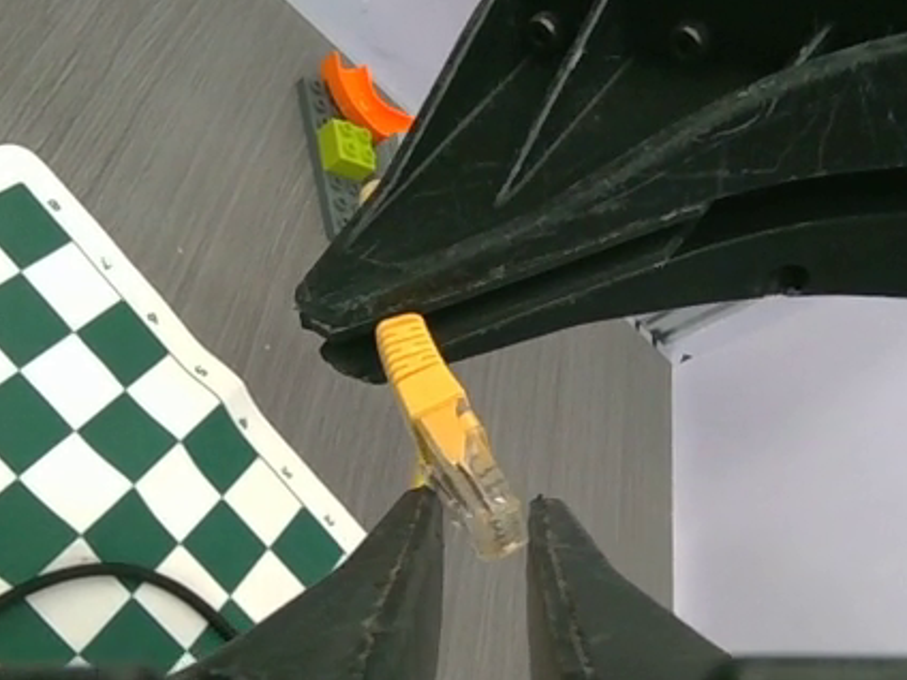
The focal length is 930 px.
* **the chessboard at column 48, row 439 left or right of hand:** left
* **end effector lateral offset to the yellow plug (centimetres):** left by 0.3
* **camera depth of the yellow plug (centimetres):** 13.2
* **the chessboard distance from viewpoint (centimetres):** 42.4
